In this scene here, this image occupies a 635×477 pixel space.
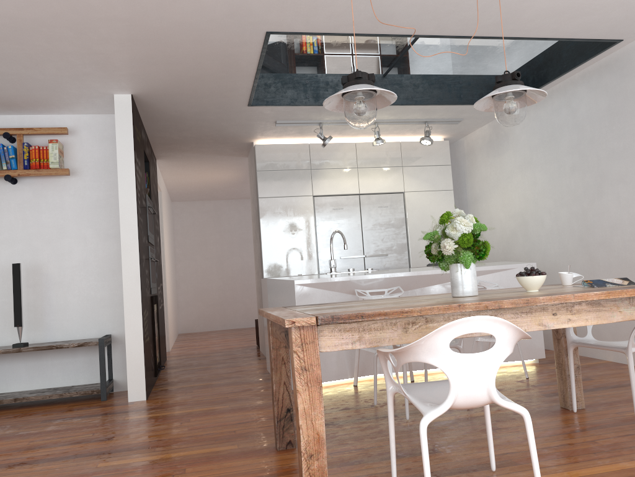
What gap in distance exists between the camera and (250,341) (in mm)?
8191

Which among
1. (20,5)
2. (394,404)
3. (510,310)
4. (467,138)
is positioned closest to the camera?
(510,310)

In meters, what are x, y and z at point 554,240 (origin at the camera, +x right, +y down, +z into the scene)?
(2.28, 0.02, 5.29)

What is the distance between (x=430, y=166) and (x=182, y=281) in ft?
18.7

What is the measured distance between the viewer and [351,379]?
4536mm

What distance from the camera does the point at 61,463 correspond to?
9.55ft

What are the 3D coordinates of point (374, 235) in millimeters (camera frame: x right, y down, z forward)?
(672, -33, 6508)

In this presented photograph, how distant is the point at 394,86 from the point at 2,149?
3578 mm

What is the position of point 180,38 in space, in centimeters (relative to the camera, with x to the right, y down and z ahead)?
(-90, -131, 362)

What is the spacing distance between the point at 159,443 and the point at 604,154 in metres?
4.05

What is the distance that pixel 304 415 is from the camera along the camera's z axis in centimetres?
212

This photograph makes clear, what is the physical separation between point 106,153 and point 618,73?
440 cm

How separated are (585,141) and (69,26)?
163 inches

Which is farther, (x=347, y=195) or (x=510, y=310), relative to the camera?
(x=347, y=195)

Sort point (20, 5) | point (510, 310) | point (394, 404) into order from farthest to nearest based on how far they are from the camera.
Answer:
point (394, 404)
point (20, 5)
point (510, 310)

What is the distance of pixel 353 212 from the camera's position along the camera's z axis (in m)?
6.48

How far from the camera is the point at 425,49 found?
191 inches

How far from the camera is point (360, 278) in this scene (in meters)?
4.44

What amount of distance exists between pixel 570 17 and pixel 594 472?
114 inches

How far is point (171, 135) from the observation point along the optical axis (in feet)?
19.3

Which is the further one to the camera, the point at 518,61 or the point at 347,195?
the point at 347,195

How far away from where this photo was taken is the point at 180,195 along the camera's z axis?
9835mm

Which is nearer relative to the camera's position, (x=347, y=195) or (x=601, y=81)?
(x=601, y=81)
